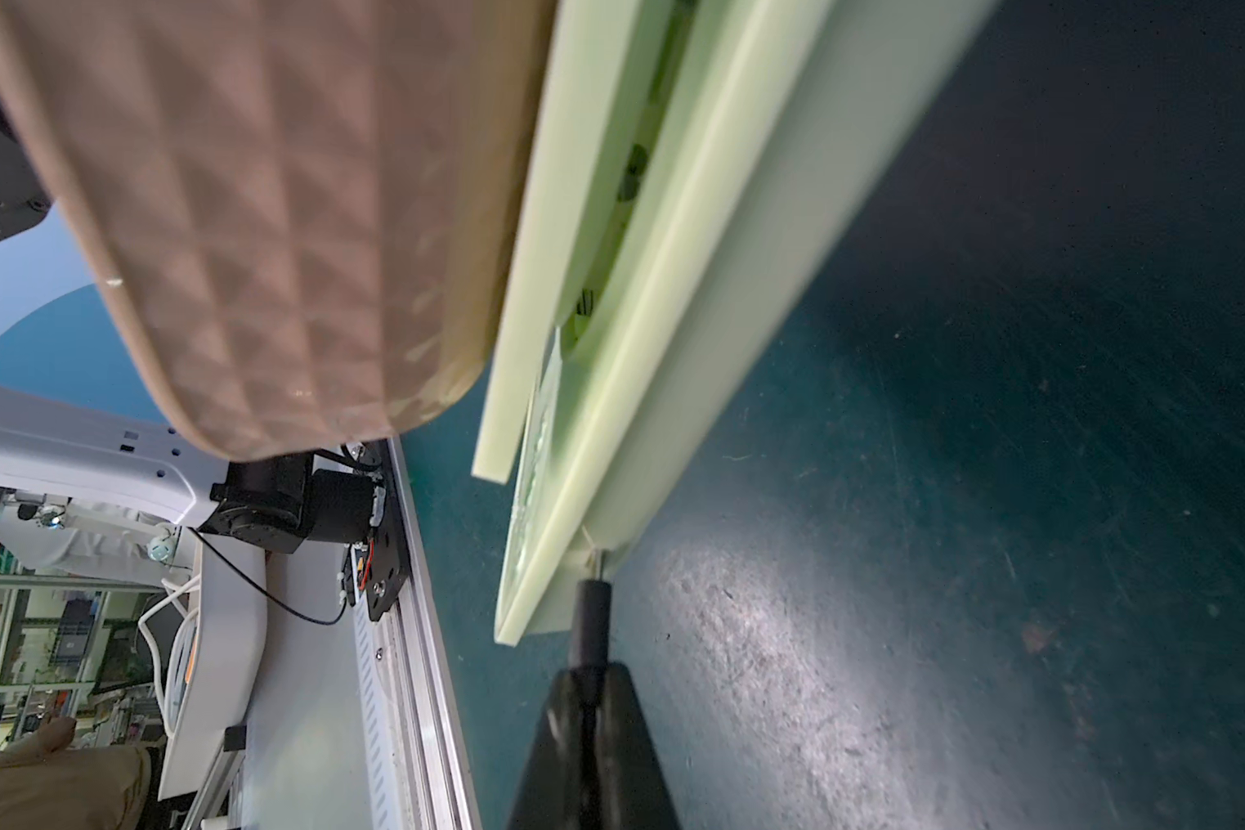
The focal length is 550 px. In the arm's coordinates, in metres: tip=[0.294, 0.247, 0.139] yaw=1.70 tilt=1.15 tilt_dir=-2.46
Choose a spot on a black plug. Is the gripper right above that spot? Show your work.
Black plug: pixel (591, 612)
Where the gripper would land: (896, 692)
Offset right in the picture: about 0.006 m, ignoring height (the point only appears left of the landing spot because of the viewpoint)
Offset up in the picture: about 0.014 m
Picture right, in the arm's axes = (cos(yaw), sin(yaw)) = (cos(1.70), sin(1.70)) = (-0.129, 0.992)
Picture up, in the arm's axes = (-sin(yaw), cos(yaw)) = (-0.992, -0.129)
Move = offset right * picture right + offset up * picture up = 0.006 * (-0.129, 0.992) + 0.014 * (-0.992, -0.129) = (-0.015, 0.004) m
Goal = tip + move = (0.294, 0.247) + (-0.015, 0.004) = (0.279, 0.251) m
Distance to move = sqrt((-0.015)^2 + 0.004^2) = 0.016 m
Lined up (within 0.02 m)? 0.016 < 0.02, so yes
